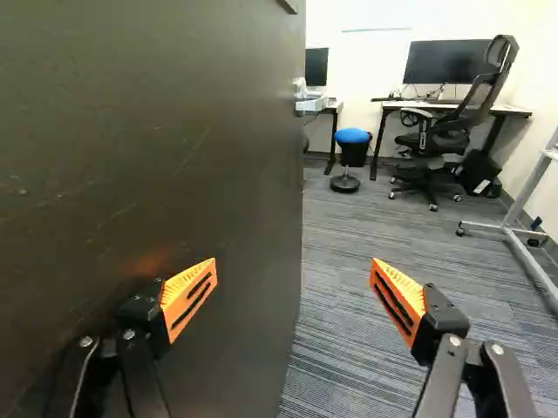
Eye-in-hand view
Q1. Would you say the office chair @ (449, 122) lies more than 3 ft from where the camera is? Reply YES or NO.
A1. YES

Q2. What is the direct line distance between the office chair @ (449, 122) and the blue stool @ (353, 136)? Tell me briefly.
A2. Straight line: 2.3 ft.

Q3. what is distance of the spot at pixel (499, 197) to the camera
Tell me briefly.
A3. About 6.5 ft.

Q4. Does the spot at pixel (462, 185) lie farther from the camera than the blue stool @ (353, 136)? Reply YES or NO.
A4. YES

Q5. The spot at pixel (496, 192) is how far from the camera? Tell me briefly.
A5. 6.5 ft from the camera.

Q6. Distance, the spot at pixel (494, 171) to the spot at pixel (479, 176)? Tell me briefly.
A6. Looks like 0.4 ft.

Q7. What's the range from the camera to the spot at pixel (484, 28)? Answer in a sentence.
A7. I'd estimate 6.2 ft.

